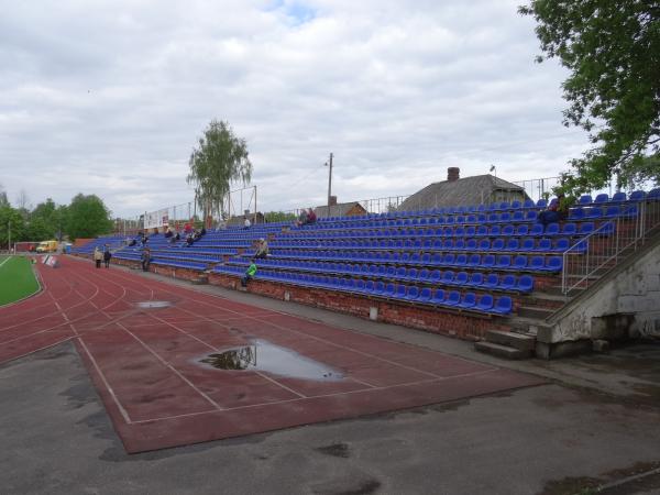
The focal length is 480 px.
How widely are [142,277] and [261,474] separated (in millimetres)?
26849

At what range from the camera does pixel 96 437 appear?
17.7 feet

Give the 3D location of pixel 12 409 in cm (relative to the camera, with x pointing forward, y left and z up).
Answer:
(634, 416, -213)

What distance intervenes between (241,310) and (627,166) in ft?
37.6

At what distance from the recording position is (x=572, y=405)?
21.2 feet

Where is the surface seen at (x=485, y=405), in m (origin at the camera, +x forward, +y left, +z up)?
(6.50, -2.09, -2.12)

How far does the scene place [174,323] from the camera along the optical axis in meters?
13.0

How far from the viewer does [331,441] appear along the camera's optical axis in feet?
17.2

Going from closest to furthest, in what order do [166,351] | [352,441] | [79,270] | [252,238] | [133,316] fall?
[352,441], [166,351], [133,316], [252,238], [79,270]

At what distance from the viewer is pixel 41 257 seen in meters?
54.4

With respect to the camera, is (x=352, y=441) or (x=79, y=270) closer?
(x=352, y=441)

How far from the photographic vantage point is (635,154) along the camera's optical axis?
26.8 ft

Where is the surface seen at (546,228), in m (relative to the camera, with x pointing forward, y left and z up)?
(12.67, -5.67, 0.50)

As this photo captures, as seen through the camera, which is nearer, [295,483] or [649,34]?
[295,483]

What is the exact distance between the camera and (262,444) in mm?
5172

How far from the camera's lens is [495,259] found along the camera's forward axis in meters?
12.4

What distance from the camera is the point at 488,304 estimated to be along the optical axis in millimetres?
10695

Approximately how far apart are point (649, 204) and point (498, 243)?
357 cm

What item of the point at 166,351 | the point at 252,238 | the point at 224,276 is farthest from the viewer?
the point at 252,238

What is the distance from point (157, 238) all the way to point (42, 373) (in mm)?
39848

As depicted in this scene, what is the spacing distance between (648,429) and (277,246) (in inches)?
787

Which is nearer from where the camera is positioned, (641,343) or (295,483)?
(295,483)

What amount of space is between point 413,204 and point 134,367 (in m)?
28.3
